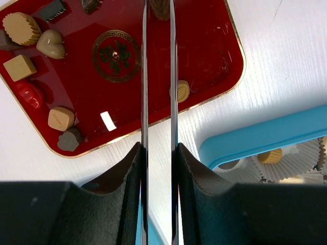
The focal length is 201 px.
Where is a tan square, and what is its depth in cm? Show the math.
Location: (20, 68)
Endpoints: (8, 73), (31, 61)
Apparent span = √((31 - 8)² + (73 - 61)²) = 26 px
Real span ≈ 2.6 cm
Distance from the camera = focal length · real span / apparent span = 201 · 2.6 / 26 = 20.1 cm
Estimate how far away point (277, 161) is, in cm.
23.0
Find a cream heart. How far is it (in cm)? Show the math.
Location: (51, 45)
Endpoints: (47, 56), (59, 32)
Apparent span = √((59 - 47)² + (56 - 32)²) = 27 px
Real span ≈ 2.7 cm
Distance from the camera = focal length · real span / apparent span = 201 · 2.7 / 27 = 20.1 cm
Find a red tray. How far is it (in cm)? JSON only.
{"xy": [214, 61], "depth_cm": 21.2}
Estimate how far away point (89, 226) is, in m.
0.034
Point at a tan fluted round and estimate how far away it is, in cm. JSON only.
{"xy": [22, 28], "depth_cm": 19.4}
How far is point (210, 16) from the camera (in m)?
0.199
